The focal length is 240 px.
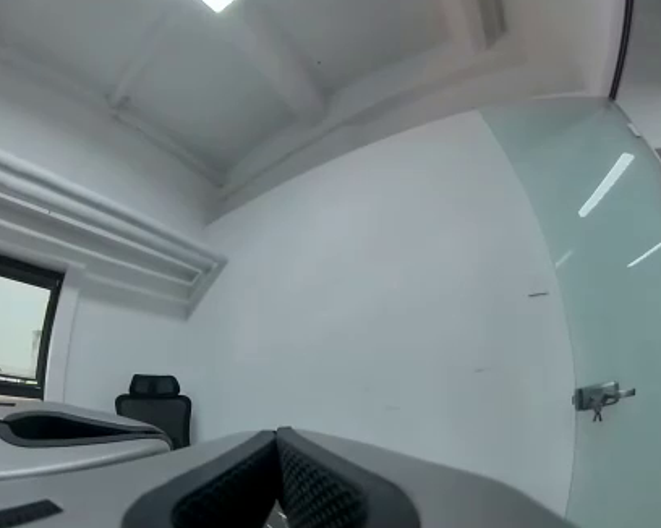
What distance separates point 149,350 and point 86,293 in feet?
2.08

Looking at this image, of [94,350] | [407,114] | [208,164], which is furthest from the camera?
[208,164]

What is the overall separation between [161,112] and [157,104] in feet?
0.29

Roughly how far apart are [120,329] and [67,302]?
42.7 cm

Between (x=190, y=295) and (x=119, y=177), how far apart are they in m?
1.19

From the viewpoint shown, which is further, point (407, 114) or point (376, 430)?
point (407, 114)

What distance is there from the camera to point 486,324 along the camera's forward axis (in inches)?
37.69

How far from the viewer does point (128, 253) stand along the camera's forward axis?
145.9 centimetres

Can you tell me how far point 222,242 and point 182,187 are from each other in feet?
2.56

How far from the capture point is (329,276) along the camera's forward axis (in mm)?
1370

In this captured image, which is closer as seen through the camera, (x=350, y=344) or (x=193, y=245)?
(x=350, y=344)

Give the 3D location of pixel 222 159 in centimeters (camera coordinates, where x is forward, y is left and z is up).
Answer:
(248.2, 112.2, 118.9)

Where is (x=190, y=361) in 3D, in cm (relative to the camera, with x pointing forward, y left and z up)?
(161.8, 109.9, -76.1)

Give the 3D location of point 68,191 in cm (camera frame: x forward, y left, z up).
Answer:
(85.6, 133.8, 47.1)

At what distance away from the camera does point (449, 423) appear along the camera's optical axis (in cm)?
85.7

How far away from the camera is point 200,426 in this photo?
1.35m

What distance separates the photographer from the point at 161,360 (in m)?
1.48

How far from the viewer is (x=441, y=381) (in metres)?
0.94

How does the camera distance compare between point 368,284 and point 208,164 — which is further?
point 208,164

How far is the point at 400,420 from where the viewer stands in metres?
0.94

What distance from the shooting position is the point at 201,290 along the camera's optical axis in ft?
6.09

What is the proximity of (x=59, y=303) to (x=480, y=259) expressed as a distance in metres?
2.37

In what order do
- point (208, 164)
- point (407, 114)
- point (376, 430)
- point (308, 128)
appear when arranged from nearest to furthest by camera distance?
1. point (376, 430)
2. point (407, 114)
3. point (308, 128)
4. point (208, 164)
